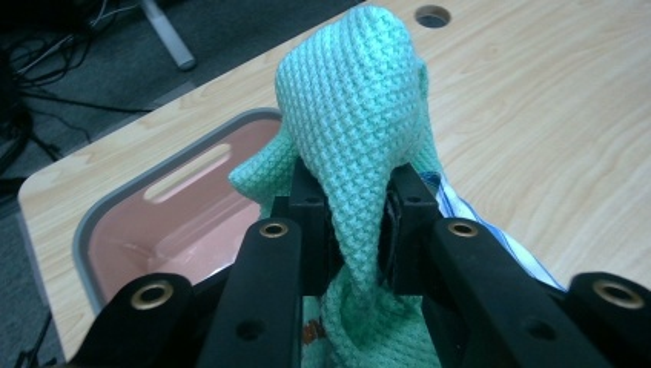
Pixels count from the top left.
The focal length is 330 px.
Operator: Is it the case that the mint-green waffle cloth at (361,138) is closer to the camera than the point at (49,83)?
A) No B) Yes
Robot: B
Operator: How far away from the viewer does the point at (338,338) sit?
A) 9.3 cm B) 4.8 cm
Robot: A
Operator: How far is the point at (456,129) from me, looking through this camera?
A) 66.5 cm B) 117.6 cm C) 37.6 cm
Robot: C
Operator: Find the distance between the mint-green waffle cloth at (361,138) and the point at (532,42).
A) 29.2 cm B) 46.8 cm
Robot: B
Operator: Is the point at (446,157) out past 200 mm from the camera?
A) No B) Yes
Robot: B
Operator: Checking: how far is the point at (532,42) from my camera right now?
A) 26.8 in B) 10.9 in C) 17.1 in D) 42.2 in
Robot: C
